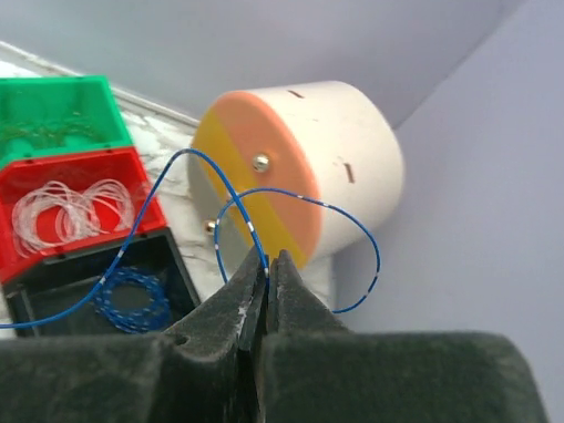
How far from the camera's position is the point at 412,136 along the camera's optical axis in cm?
67.1

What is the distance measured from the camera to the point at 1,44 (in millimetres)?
643

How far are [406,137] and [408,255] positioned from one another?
0.202 metres

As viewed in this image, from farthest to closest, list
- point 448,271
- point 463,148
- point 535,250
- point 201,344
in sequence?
point 463,148 > point 448,271 > point 535,250 > point 201,344

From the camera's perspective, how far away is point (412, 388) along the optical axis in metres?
0.031

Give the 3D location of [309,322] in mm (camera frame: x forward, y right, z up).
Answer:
(83, 5, -21)

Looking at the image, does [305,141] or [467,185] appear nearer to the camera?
[305,141]

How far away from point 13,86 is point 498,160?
23.34 inches

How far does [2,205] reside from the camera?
49.9 centimetres

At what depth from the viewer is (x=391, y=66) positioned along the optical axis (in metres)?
0.631

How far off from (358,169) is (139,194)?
27.8cm

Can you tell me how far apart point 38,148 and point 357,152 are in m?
0.423

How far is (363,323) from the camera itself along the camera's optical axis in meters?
0.638

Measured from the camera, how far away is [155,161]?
66.3 centimetres

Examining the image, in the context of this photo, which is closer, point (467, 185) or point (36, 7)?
point (467, 185)

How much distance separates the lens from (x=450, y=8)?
550mm

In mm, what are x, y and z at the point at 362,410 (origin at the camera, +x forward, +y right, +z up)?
(30, 6, -14)

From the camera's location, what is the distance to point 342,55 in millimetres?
624

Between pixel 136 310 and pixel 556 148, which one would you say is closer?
pixel 556 148

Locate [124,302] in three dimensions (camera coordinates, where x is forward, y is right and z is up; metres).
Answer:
(0.539, -0.193, -0.112)

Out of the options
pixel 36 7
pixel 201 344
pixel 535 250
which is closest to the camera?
pixel 201 344

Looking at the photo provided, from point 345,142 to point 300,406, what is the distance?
469mm

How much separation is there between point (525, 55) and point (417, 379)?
0.586 metres
